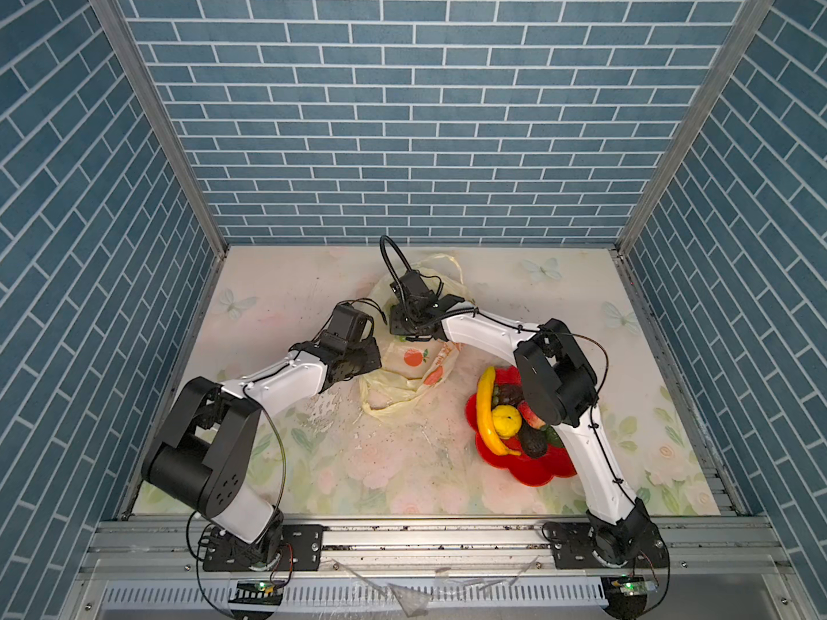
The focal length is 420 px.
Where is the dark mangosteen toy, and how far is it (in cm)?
(503, 394), 89.0 cm
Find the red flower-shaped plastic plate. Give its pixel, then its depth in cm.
(542, 471), 80.7 cm
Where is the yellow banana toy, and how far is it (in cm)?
(484, 391), 87.2 cm
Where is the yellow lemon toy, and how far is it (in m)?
(507, 420), 0.844 m
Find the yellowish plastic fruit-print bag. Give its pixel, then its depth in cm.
(410, 371), 98.2 cm
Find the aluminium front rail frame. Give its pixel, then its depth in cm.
(368, 573), 73.2 cm
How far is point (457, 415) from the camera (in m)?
0.908
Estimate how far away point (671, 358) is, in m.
1.062
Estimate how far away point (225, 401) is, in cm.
49.6
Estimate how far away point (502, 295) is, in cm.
112.0
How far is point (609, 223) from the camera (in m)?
1.222
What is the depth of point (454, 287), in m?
1.021
